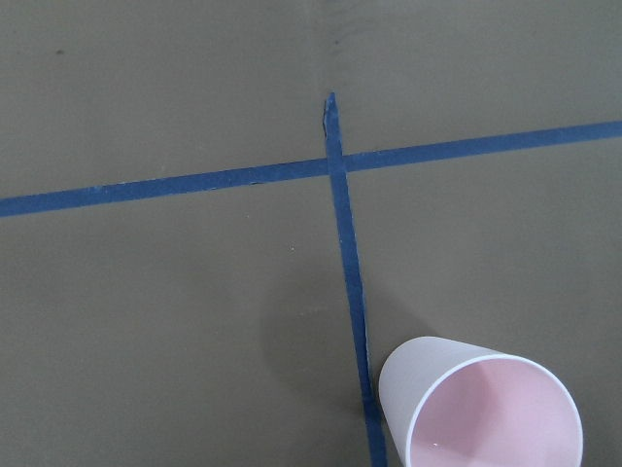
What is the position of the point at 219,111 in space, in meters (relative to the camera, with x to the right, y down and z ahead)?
(-0.053, -0.071, 0.259)

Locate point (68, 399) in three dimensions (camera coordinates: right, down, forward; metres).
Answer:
(-0.134, 0.090, 0.248)

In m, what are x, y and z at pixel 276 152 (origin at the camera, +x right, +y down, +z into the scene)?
(-0.020, -0.049, 0.262)

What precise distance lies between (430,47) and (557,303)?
0.573 ft

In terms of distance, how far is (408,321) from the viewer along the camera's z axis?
0.269m

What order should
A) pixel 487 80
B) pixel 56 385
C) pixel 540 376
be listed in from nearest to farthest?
pixel 540 376 → pixel 56 385 → pixel 487 80

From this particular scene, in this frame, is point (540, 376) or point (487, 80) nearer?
point (540, 376)

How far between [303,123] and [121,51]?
0.358 feet

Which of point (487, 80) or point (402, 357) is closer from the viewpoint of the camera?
point (402, 357)

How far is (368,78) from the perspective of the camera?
26.8 cm

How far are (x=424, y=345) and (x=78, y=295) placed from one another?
7.48 inches

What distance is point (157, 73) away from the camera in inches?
10.06

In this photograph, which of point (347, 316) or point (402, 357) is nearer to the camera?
point (402, 357)

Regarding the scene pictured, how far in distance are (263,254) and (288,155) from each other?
0.194ft

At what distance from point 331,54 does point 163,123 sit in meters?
0.105

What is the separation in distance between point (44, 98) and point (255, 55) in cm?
11.9

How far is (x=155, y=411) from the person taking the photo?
253mm

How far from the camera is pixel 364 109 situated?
26.8 centimetres

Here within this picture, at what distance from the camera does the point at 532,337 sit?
10.90 inches

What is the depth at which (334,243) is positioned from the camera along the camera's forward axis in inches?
10.42

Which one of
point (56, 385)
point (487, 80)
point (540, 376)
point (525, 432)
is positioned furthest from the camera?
point (487, 80)

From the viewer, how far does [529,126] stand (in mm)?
278

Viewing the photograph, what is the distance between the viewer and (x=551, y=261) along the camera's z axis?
0.914 ft
